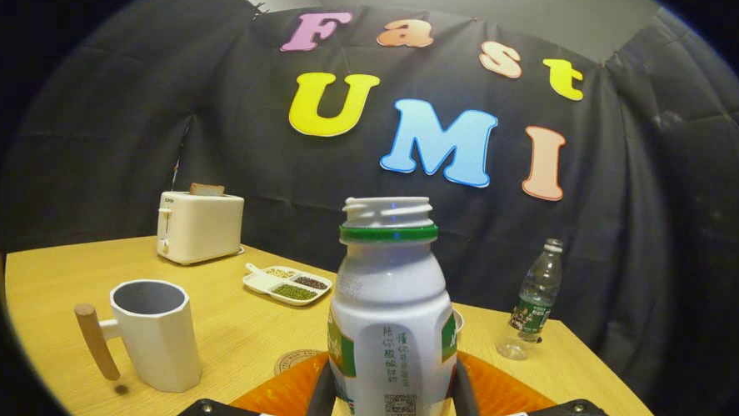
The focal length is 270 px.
Question: Give me the depth of the white juice bottle at [390, 336]. Report lengths in millimetres.
Answer: 87 mm

Question: Give me the depth of point [623, 259]. Report lengths in millimetres.
Answer: 553 mm

Question: Give me the depth of the white toaster at [199, 226]. Report lengths in millimetres.
Answer: 536 mm

